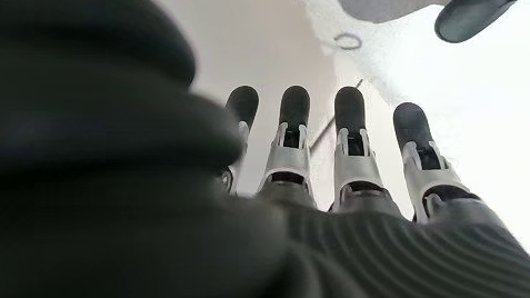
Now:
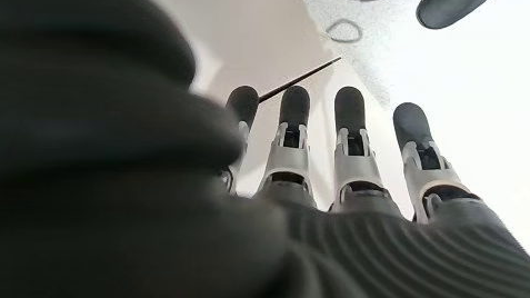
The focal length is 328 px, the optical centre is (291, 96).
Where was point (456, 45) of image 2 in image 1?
[477, 57]
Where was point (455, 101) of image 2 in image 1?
[479, 114]
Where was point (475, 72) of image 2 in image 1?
[498, 84]
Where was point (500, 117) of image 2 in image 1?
[528, 128]
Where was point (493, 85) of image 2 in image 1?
[519, 96]
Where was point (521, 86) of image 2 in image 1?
out of view
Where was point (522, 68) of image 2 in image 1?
out of view
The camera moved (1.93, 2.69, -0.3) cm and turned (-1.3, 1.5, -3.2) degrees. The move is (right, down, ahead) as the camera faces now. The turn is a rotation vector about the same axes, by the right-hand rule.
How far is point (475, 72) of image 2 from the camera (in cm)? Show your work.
Same point in image 1: (498, 84)
Lens distortion: small
Corrected for the turn = (498, 84) rotated by (1.3, -1.5, 3.2) degrees = (487, 88)
Disparity in y = 88 - 72 = 16 px
Pixels from centre = 88 - 96 = -8 px
Depth = (focal length * move down - pixels from centre * move ahead) / disparity = (328 * 2.69 - (-8) * (-0.3)) / 16 = (882.32 - 2.4) / 16 = 879.92 / 16 = 55.0 cm
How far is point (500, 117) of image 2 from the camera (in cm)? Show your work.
Same point in image 1: (528, 128)
Lens distortion: small
Corrected for the turn = (528, 128) rotated by (1.3, -1.5, 3.2) degrees = (513, 133)
Disparity in y = 133 - 117 = 16 px
Pixels from centre = 133 - 96 = 37 px
Depth = (focal length * move down - pixels from centre * move ahead) / disparity = (328 * 2.69 - 37 * (-0.3)) / 16 = (882.32 - (-11.1)) / 16 = 893.42 / 16 = 55.8 cm
